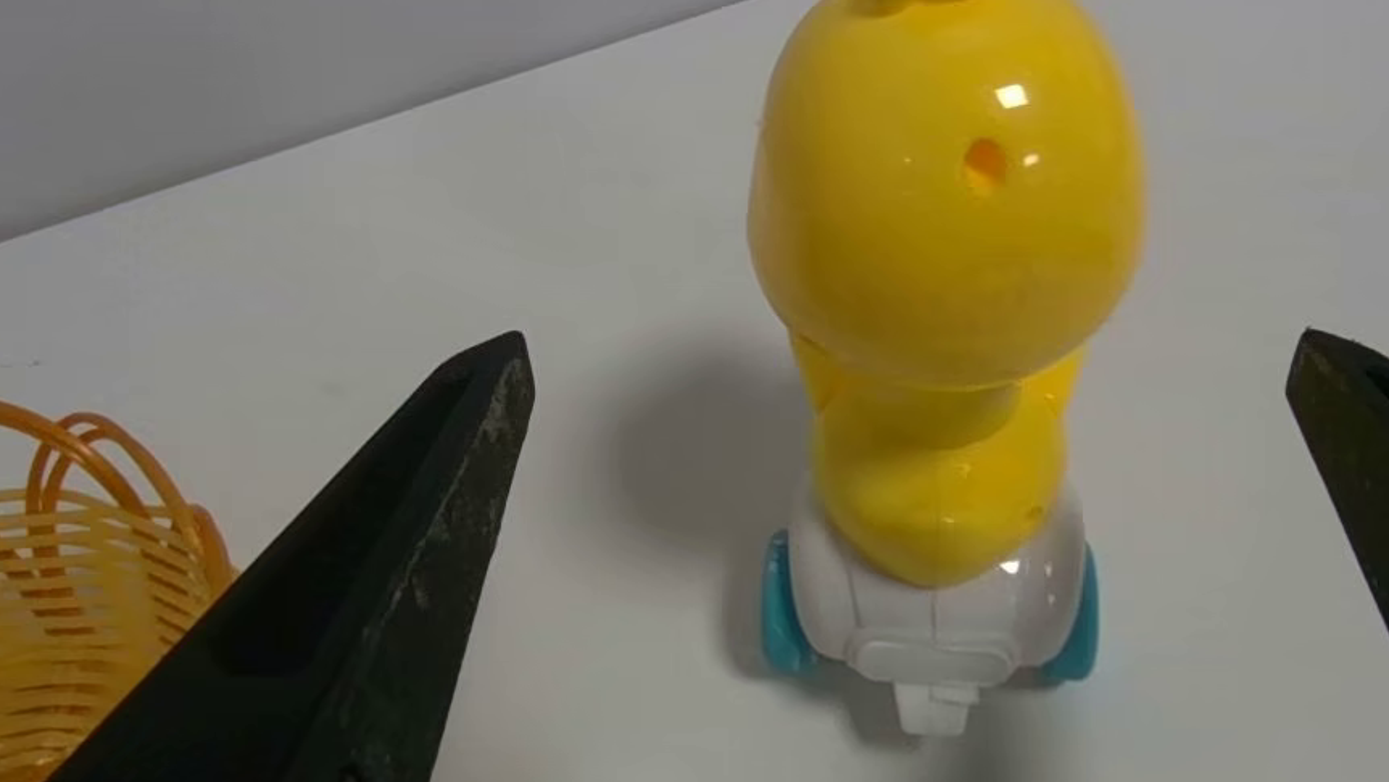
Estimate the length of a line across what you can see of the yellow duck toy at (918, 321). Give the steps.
Real size ≈ 4.0 cm
Edge pixels: (772, 305), (1085, 340)
Size in the image = sqrt((1085 - 772)^2 + (340 - 305)^2) = 315 px
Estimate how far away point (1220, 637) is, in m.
0.20
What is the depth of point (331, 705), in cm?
7.2
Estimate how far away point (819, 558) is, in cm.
17.4
